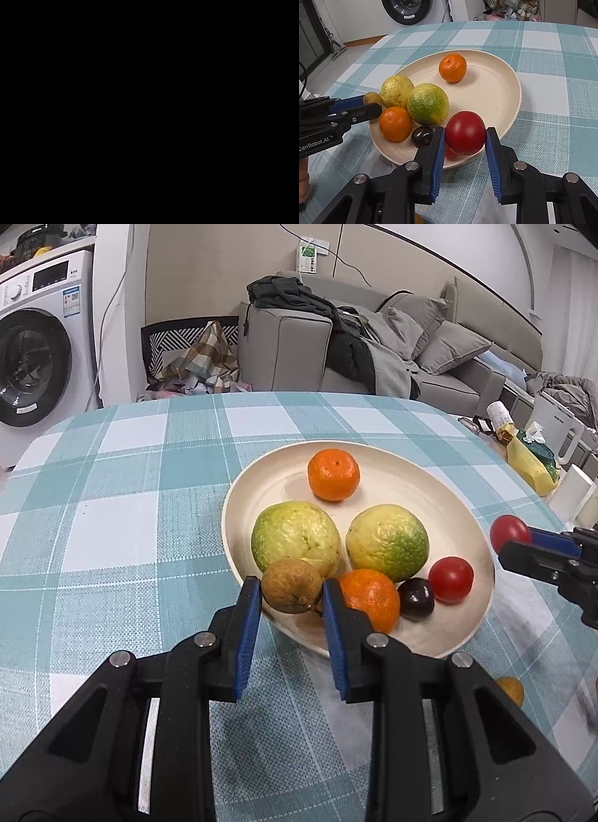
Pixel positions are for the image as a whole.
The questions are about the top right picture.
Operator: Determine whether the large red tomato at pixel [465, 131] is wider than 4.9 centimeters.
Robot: No
